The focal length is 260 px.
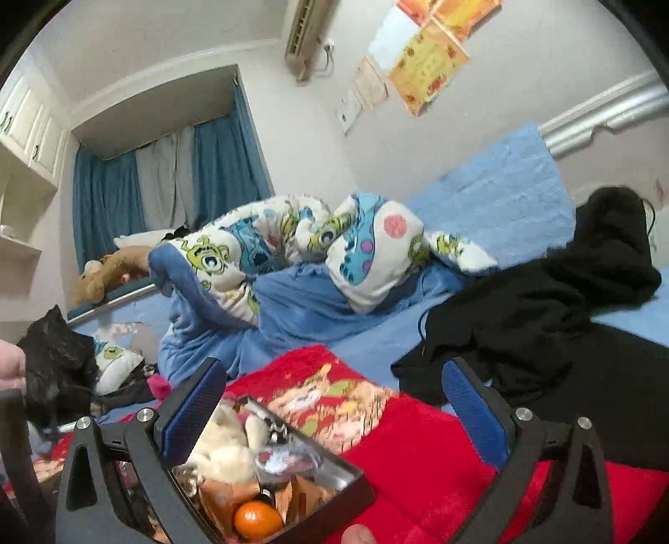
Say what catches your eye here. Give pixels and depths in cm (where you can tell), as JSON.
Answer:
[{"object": "blue bedsheet", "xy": [494, 201], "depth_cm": 65.5}, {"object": "cartoon-print quilt", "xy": [293, 243], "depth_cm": 110.2}, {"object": "mandarin", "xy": [258, 519]}, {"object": "white plush", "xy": [222, 448], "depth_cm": 18.0}]

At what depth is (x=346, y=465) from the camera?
16.7 cm

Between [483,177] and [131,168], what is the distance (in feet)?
8.371

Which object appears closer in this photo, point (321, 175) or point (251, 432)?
point (251, 432)

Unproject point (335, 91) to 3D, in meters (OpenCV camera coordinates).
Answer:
(0.016, -1.127, 1.209)

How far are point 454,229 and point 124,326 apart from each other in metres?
1.614

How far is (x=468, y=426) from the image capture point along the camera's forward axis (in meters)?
0.078

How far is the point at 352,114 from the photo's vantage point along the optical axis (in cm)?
117.4

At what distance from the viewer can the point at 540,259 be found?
0.273 meters

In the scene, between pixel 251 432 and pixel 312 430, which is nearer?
pixel 251 432

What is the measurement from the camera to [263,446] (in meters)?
0.218

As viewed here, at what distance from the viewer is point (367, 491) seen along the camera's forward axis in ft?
0.480

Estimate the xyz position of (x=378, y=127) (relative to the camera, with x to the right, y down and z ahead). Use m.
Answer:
(0.213, -0.737, 1.039)

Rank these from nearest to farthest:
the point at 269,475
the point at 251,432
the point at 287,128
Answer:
the point at 269,475 < the point at 251,432 < the point at 287,128

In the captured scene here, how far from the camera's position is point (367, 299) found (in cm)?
79.8

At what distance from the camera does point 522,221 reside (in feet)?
1.907

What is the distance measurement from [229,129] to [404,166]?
1.734 meters

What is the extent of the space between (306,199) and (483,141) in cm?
82.8
